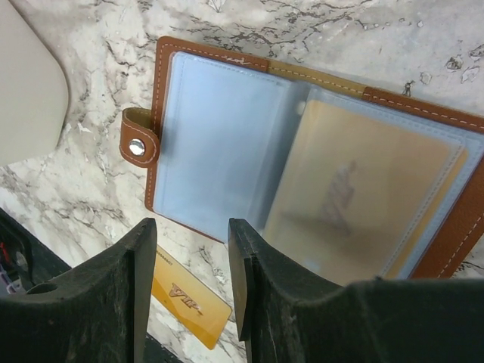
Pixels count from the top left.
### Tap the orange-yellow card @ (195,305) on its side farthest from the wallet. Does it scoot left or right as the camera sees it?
Right

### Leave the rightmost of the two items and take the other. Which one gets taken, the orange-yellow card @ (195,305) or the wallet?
The orange-yellow card

